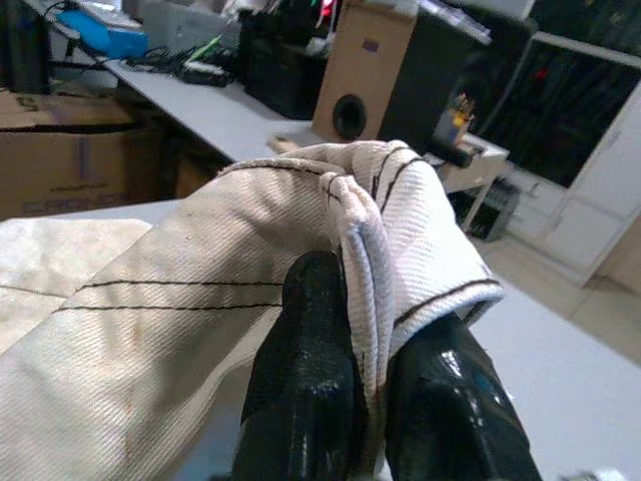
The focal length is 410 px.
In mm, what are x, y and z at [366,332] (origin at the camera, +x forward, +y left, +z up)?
(60, -6, -13)

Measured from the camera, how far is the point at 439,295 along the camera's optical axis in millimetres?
62

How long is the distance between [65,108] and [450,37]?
3.410ft

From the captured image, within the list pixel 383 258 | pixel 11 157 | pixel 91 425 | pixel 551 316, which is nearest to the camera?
pixel 383 258

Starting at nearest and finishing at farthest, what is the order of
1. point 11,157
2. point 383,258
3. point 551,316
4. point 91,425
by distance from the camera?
point 383,258 → point 91,425 → point 551,316 → point 11,157

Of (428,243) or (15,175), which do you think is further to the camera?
(15,175)

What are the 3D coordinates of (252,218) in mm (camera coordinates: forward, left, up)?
(104, 18, 6)

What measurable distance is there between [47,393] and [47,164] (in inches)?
45.25

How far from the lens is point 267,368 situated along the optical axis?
0.198 feet

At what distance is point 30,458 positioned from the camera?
0.088 m

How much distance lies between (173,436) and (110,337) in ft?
0.093

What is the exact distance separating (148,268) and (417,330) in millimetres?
74

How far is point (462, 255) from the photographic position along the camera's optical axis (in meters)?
0.069

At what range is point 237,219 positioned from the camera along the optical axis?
10.5 cm

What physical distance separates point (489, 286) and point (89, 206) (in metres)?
1.287

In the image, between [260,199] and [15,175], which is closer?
[260,199]

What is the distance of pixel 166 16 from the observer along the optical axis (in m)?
1.138

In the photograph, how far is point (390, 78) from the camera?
2.924 feet

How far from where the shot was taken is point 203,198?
0.365 feet

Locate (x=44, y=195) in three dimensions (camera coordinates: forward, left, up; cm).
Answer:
(105.3, 73.4, 12.1)

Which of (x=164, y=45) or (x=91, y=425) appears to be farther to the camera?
(x=164, y=45)

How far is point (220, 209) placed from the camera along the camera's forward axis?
107mm

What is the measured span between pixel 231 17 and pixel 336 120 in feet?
1.807
